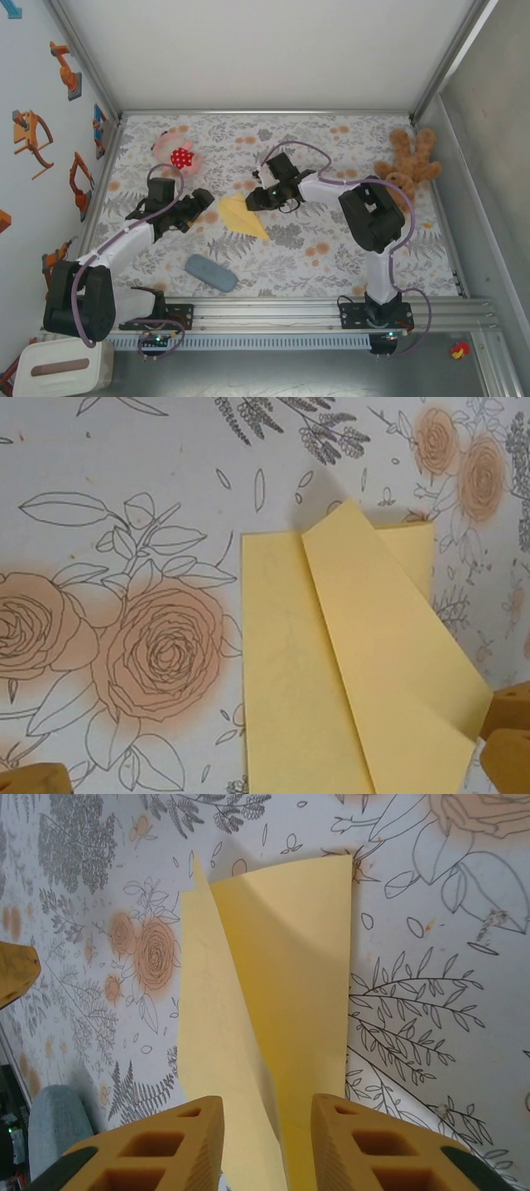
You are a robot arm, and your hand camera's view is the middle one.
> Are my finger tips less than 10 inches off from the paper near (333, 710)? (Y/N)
Y
